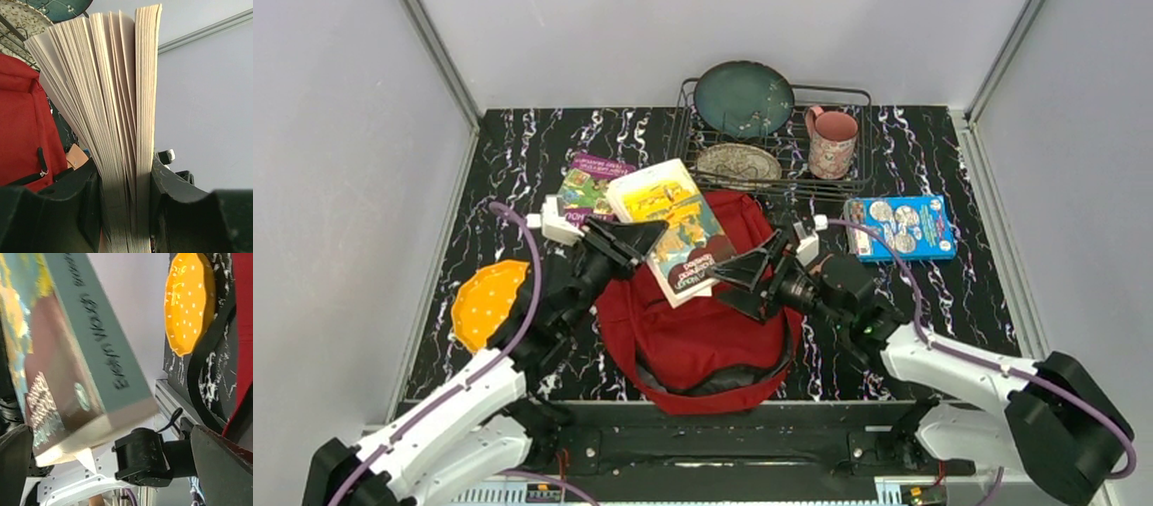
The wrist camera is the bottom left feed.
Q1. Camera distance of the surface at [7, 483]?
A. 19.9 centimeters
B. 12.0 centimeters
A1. B

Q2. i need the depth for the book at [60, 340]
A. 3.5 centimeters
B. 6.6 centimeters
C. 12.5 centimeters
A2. C

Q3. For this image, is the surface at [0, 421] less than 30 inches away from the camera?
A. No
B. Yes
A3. B

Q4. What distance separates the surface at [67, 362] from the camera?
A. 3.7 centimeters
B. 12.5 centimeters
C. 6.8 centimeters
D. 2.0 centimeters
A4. B

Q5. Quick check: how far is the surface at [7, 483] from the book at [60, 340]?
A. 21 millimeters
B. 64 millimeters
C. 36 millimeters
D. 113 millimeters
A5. B

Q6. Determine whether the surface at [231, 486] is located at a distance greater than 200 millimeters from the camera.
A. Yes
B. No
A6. B

